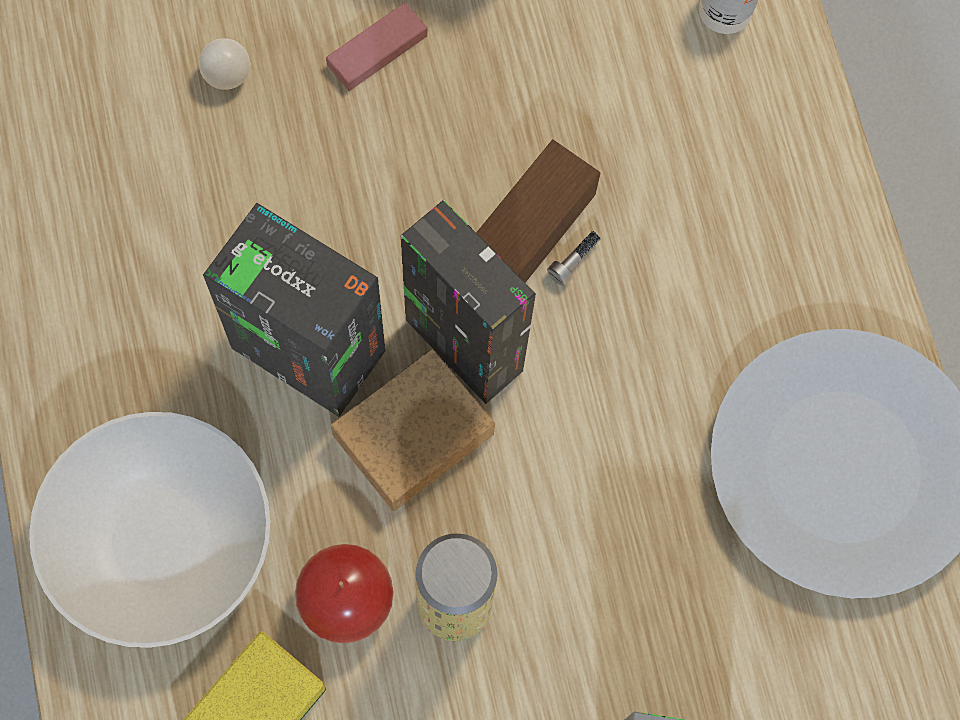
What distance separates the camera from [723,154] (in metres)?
1.309

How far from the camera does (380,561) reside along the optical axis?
1164 mm

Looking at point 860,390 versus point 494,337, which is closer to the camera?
point 494,337

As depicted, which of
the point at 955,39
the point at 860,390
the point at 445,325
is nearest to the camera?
the point at 445,325

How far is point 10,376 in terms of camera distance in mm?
1241

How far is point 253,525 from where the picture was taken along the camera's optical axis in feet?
3.877

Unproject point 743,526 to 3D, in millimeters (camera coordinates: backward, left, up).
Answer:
(-1199, -191, -121)

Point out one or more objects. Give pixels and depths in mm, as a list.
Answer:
- box (298,308): 1091 mm

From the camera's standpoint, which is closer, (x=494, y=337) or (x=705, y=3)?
(x=494, y=337)

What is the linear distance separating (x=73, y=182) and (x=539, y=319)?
0.378 m

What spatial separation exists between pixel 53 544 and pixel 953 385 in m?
0.666

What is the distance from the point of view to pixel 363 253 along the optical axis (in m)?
1.277

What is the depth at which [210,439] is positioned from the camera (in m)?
1.189

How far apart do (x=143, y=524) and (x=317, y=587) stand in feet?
0.504

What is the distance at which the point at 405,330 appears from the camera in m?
1.259

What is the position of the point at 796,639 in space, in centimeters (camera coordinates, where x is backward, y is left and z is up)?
(-119.6, -22.8, -20.2)

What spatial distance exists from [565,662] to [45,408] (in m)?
0.428

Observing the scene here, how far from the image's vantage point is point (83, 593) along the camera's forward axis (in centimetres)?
117.1
